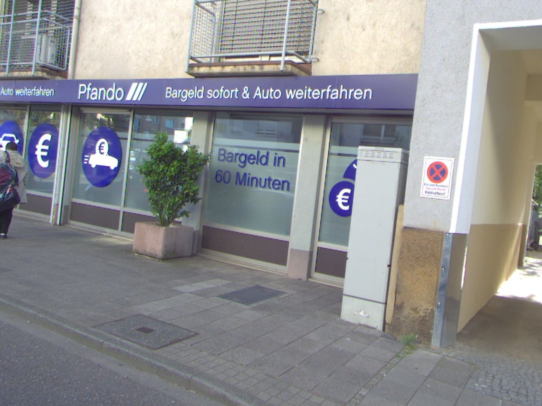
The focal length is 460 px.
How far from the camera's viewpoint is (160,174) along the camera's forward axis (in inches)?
287

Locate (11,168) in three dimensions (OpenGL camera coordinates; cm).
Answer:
(-418, 54, -793)

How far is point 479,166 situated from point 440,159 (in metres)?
0.56

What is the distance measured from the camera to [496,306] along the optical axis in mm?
6761

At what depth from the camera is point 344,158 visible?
6.72m

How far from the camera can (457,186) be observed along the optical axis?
4.39 m

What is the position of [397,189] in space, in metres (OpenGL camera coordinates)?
(1.34, 0.14, -4.74)

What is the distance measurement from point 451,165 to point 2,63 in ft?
37.1

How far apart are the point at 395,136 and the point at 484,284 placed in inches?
124

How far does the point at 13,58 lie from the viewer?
33.7 ft

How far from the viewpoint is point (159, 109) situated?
8.59 meters

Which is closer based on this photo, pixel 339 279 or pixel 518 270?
pixel 339 279

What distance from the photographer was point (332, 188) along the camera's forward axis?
697 centimetres

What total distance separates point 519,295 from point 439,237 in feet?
15.5

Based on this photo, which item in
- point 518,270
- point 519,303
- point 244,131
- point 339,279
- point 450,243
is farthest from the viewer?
point 518,270

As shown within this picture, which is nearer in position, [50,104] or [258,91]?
[258,91]

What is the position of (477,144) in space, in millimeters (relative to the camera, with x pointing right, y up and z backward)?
(2120, 575, -4525)

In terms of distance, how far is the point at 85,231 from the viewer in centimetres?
975

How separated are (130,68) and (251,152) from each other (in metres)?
2.77

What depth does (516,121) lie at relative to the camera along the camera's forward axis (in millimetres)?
7856

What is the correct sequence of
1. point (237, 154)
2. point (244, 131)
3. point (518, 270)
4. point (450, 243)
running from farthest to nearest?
point (518, 270) > point (244, 131) > point (237, 154) > point (450, 243)

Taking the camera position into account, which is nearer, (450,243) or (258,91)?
(450,243)

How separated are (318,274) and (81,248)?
396 cm
